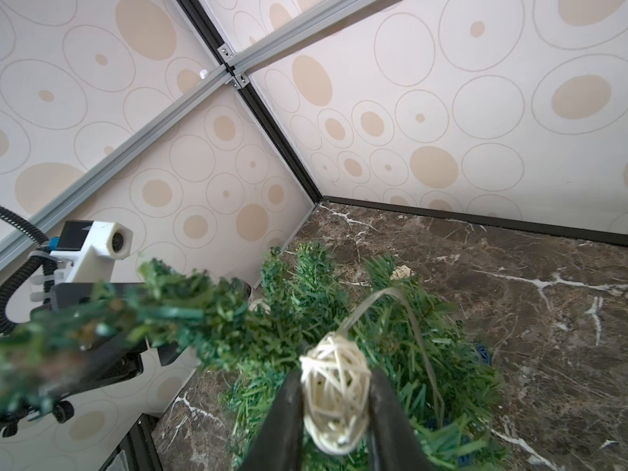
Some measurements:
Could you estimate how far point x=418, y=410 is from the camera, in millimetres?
145

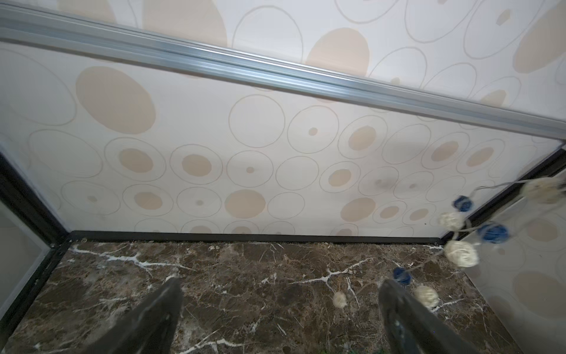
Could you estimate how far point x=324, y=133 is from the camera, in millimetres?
402

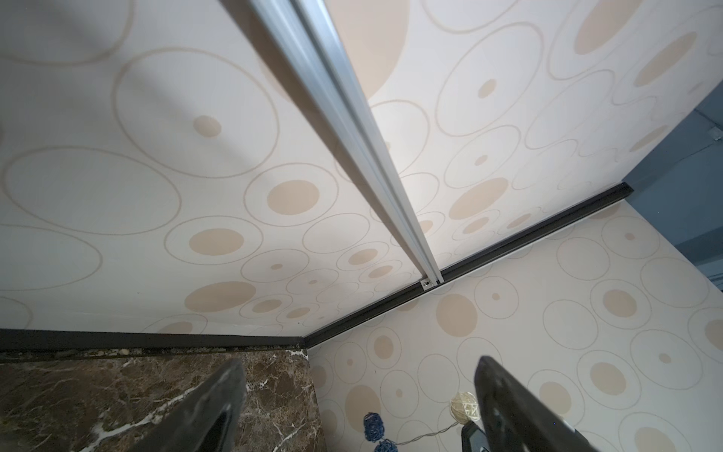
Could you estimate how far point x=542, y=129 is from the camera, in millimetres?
332

